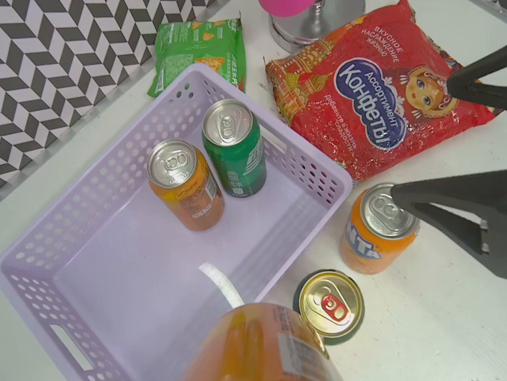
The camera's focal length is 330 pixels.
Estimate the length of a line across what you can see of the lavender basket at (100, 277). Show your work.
Actual span ≈ 34.9 cm
Edges: (54, 362), (275, 115)
Apparent span = √((275 − 54)² + (362 − 115)²) = 331 px
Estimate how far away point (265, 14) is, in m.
0.536
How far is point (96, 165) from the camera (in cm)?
39.7
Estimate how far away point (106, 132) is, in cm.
50.8
